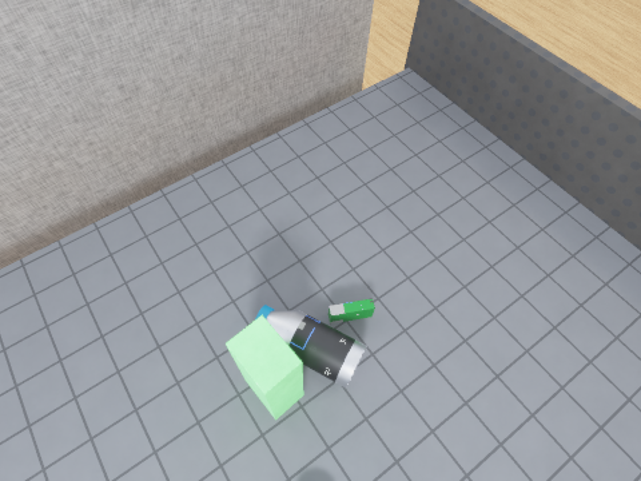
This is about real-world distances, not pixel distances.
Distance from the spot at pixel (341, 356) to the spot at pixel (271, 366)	0.134 metres
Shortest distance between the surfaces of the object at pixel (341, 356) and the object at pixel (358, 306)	0.014 metres
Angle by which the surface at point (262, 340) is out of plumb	90°
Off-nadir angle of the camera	31°
